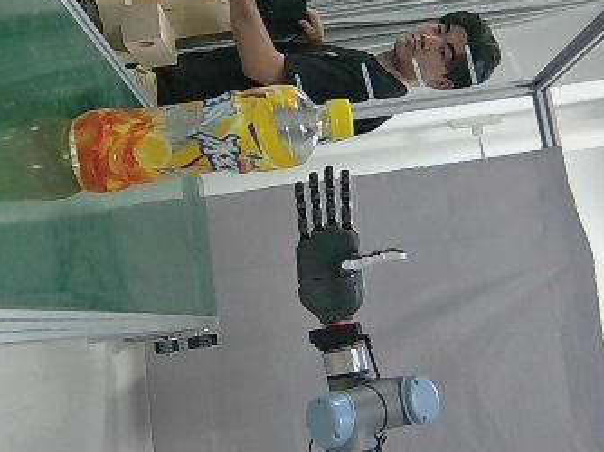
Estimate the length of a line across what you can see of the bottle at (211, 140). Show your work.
Physical span ≈ 5.7 cm
Endpoints: (206, 99), (215, 171)
Span in pixels = √((215 − 206)² + (171 − 99)²) = 73 px
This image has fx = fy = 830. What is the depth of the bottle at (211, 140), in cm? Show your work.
Depth = focal length × physical span / span in pixels = 830 × 5.7 / 73 = 64.8 cm
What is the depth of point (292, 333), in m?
1.737
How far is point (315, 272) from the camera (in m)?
1.435
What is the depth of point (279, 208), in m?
1.794
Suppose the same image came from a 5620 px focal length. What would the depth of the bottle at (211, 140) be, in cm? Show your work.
Depth = focal length × physical span / span in pixels = 5620 × 5.7 / 73 = 438.8 cm
